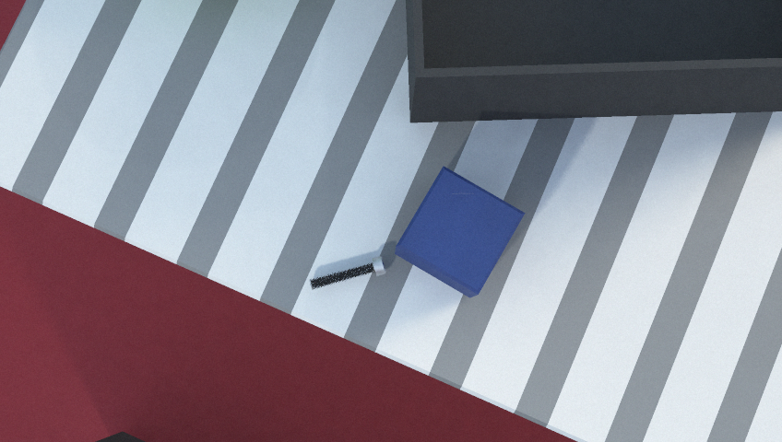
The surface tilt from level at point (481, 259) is 0 degrees.
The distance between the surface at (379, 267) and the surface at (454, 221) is 52 mm.
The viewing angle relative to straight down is 7 degrees.
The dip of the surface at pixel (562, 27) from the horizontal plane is 0 degrees.
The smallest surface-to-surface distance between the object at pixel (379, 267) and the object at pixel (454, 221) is 7 mm.
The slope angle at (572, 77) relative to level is 90 degrees.
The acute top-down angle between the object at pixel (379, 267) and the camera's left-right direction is 16 degrees.
